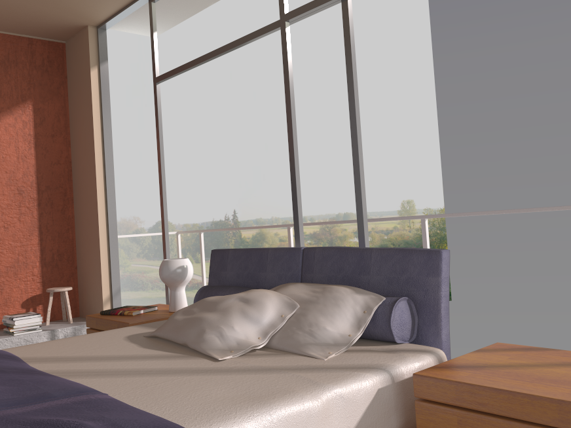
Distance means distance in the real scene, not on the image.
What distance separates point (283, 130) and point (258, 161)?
158 cm

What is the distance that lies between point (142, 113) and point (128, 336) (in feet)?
67.6

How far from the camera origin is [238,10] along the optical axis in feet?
74.6

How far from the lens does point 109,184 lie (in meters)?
5.67

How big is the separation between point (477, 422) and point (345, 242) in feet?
69.0

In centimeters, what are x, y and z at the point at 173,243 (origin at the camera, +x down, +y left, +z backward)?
(115, 431, -2244)

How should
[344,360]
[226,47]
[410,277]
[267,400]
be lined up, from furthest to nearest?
[226,47], [410,277], [344,360], [267,400]

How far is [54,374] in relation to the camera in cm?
224

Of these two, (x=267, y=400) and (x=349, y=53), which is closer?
(x=267, y=400)

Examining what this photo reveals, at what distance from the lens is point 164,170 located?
4976 millimetres

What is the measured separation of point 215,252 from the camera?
362 cm

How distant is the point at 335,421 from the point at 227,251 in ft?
6.02

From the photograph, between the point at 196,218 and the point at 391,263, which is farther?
the point at 196,218

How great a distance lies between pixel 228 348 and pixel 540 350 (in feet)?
3.90

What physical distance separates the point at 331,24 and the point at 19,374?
2237 centimetres

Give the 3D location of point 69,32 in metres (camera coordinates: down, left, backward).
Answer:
(-1.83, 2.17, -5.80)

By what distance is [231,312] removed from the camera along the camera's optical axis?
2.54 meters

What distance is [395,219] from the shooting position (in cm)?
404

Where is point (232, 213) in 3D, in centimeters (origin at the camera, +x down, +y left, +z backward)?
(-4, 207, -2255)

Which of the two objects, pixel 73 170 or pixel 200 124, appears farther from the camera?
pixel 200 124

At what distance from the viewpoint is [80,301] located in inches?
236

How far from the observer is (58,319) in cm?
587

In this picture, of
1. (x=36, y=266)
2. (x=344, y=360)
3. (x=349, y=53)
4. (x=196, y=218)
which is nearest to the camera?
(x=344, y=360)
